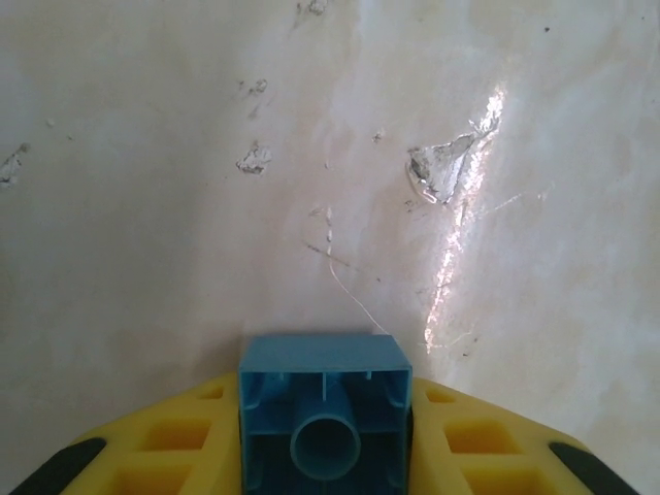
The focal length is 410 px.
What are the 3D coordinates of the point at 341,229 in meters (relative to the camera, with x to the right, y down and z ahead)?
(0.004, -0.005, 0.096)

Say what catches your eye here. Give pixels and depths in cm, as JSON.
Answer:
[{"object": "blue lego", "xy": [322, 356], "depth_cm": 8.2}]

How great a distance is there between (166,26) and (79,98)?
25mm

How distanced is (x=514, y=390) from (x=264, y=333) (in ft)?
0.21

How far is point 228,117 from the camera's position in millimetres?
91

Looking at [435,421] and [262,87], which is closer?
[435,421]

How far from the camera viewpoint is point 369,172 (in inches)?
3.73

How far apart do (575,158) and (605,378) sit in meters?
0.06

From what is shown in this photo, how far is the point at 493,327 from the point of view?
0.332ft

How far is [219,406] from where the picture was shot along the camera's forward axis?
75 mm

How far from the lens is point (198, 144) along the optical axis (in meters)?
0.09

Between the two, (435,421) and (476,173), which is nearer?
(435,421)

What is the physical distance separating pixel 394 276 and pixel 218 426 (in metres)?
0.05

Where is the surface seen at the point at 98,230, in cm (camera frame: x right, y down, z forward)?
(-5.1, -0.5, 9.1)

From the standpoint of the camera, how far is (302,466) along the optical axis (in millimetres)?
74

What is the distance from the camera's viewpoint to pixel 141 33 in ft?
0.29

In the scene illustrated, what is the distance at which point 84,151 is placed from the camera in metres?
0.09
